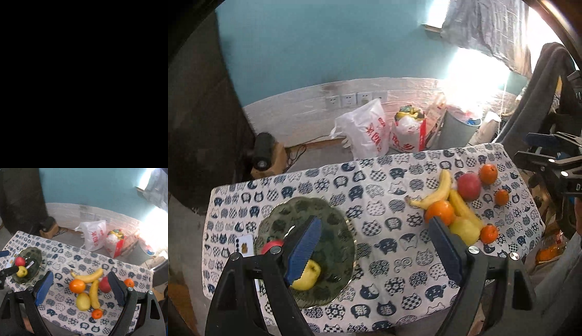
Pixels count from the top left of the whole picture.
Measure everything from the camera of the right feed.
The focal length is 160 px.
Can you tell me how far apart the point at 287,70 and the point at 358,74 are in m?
0.36

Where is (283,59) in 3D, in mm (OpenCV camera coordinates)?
(-430, -548, 512)

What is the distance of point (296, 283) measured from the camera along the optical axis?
0.699ft

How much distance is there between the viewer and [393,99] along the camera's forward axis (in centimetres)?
83.9

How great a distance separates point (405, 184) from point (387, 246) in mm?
167

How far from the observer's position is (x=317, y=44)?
50.8cm

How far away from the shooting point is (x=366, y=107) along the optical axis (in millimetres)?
778

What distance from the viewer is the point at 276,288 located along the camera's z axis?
45mm

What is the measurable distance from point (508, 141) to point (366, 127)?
26.53 inches

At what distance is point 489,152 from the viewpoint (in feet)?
1.50

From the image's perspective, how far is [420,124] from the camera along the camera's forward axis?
2.353ft

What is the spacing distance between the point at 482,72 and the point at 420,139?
0.69 m

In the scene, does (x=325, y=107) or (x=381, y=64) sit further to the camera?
(x=325, y=107)

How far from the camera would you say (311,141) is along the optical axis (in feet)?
3.17

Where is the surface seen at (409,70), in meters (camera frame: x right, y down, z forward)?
(0.189, -0.557, 0.698)

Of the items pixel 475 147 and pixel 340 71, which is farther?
pixel 340 71

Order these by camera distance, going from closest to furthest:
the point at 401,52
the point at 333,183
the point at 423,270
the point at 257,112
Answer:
the point at 423,270
the point at 333,183
the point at 401,52
the point at 257,112
